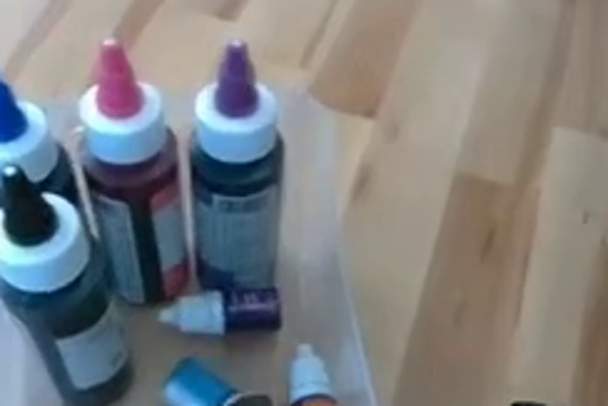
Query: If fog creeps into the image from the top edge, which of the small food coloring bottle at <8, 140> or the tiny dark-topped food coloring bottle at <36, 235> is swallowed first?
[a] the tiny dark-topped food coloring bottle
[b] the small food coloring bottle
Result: b
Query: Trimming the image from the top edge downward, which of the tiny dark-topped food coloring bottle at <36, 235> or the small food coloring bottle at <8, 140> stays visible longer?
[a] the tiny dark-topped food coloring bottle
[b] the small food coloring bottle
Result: a
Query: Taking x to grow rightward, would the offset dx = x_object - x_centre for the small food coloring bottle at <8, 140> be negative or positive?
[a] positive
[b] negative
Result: b
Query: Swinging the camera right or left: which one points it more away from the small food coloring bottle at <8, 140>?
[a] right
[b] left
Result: a
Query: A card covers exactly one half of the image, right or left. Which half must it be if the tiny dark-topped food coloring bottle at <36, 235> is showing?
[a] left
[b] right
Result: b
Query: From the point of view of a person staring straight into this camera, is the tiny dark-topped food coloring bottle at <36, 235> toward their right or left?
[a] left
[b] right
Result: b
